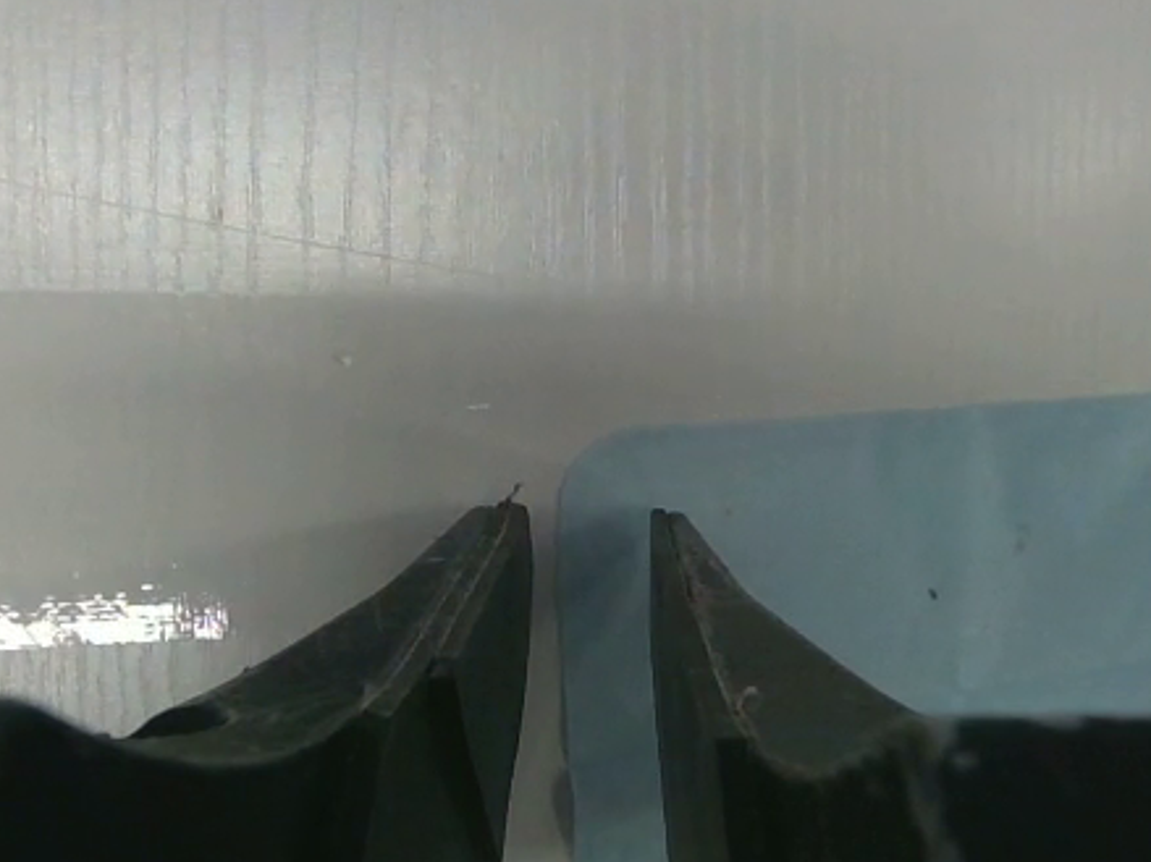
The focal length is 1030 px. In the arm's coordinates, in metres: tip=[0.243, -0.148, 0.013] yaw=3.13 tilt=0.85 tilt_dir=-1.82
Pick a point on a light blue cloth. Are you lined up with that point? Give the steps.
Light blue cloth: pixel (1018, 559)
Spot straight below the gripper: (573, 517)
Error right in the picture: about 0.078 m
Error up in the picture: about -0.009 m
Picture right, in the arm's axes = (cos(yaw), sin(yaw)) = (cos(3.13), sin(3.13)) = (-1.000, 0.012)
Picture up, in the arm's axes = (-sin(yaw), cos(yaw)) = (-0.012, -1.000)
Move = error right * picture right + error up * picture up = 0.078 * (-1.000, 0.012) + (-0.009) * (-0.012, -1.000) = (-0.078, 0.010) m
New position = tip + move = (0.243, -0.148) + (-0.078, 0.010) = (0.165, -0.138) m
Length of the move = sqrt((-0.078)^2 + 0.010^2) = 0.079 m
Lined up (within 0.02 m)? 0.079 >= 0.02, so no
